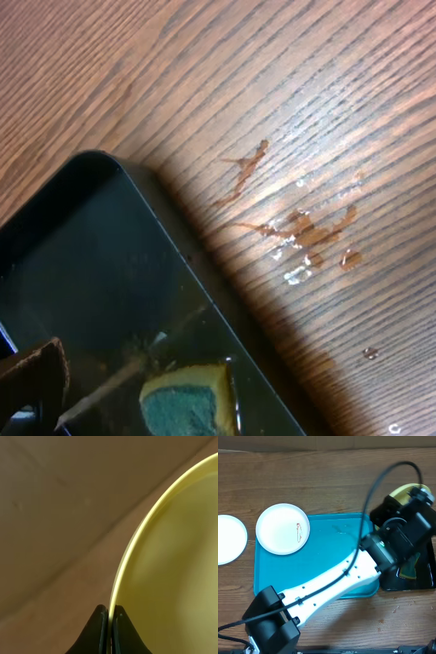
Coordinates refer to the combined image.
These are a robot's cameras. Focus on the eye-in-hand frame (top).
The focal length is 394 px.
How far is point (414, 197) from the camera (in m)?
0.205
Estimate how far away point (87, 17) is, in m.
0.247
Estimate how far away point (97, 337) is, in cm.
26.6
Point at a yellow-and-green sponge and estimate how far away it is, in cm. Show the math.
Position in the image: (189, 395)
Endpoints: (139, 399), (235, 399)
Apparent span = 235 − 139 = 96 px
Physical span ≈ 5.7 cm
Distance from the camera = focal length × physical span ÷ apparent span = 394 × 5.7 ÷ 96 = 23.4 cm
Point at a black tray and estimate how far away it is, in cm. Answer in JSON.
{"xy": [74, 277], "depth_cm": 26.6}
